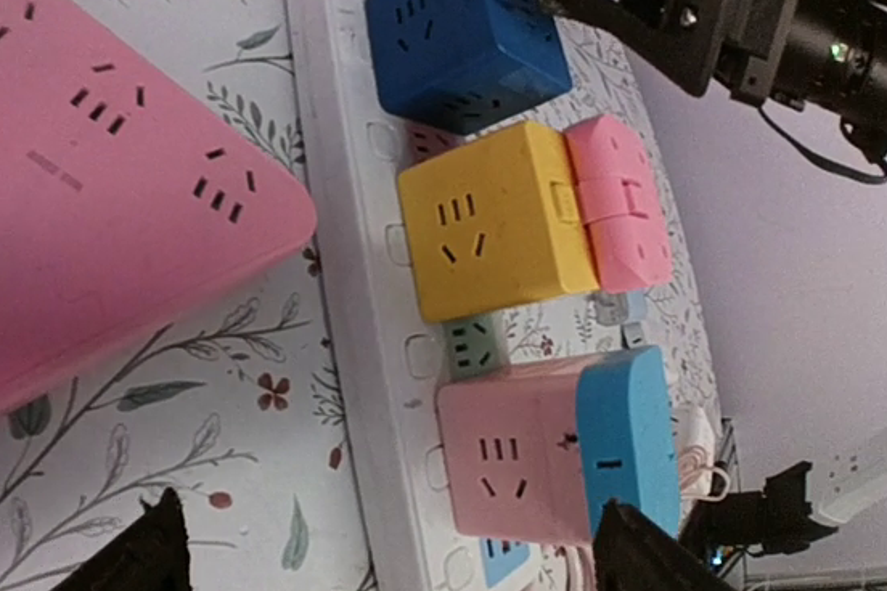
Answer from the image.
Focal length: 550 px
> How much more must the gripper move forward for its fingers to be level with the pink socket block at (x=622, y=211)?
10.2 centimetres
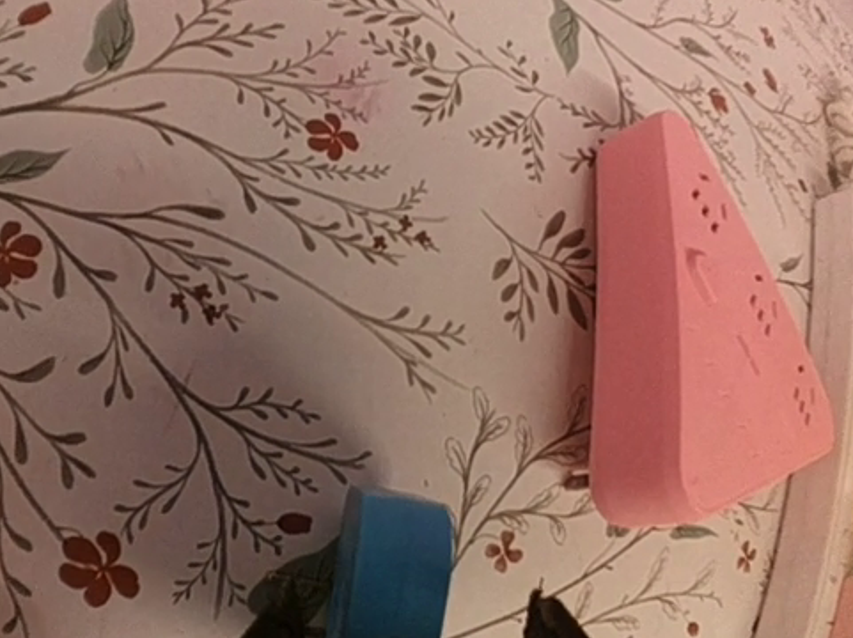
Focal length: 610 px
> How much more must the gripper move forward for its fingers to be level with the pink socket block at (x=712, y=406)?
6.2 centimetres
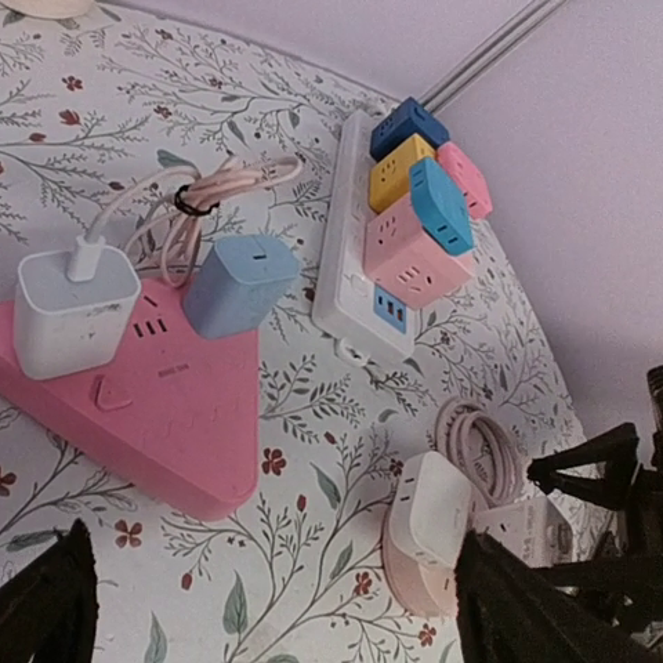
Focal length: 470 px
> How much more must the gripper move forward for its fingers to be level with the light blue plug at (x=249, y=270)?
12.8 centimetres
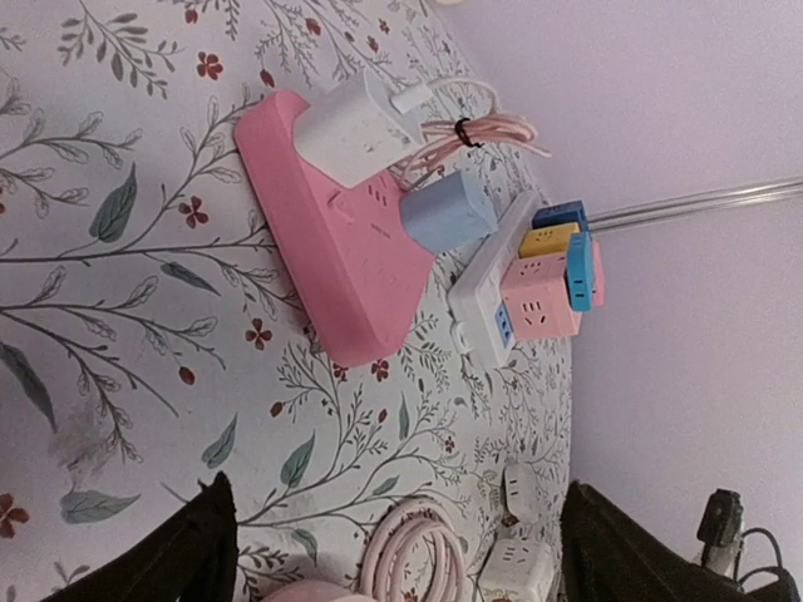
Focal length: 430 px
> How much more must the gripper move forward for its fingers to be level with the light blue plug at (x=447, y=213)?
15.8 centimetres
